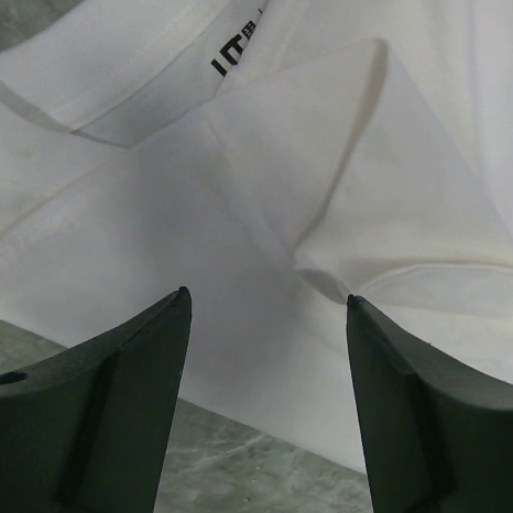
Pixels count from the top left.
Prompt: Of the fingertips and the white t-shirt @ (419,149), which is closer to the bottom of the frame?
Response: The fingertips.

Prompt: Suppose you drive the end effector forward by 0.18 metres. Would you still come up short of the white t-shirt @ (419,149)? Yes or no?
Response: No.

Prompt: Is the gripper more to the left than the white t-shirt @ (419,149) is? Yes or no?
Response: Yes.

